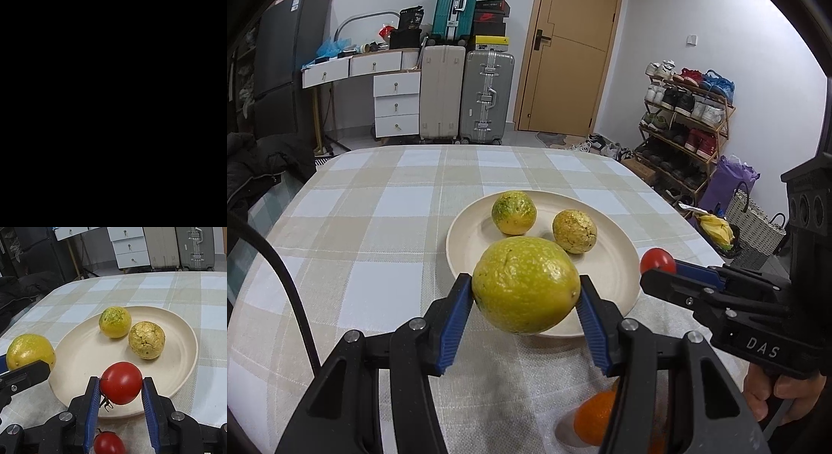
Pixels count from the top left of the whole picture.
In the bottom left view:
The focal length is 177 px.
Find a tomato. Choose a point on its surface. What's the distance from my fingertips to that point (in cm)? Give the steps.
Where the fingertips would meet: at (121, 389), depth: about 12.9 cm
Tomato: at (121, 382), depth: about 10.7 cm
Forward = object depth - fingertip depth = 10.7 - 12.9 = -2.2 cm
Right of the fingertips: about -0.1 cm
Down from the fingertips: about -1.1 cm
Distance = sqrt(forward^2 + right^2 + down^2) = sqrt((-2.2)^2 + (-0.1)^2 + (-1.1)^2) = 2.5 cm
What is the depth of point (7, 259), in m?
2.085
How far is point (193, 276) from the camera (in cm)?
41.0
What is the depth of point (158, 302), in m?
0.340
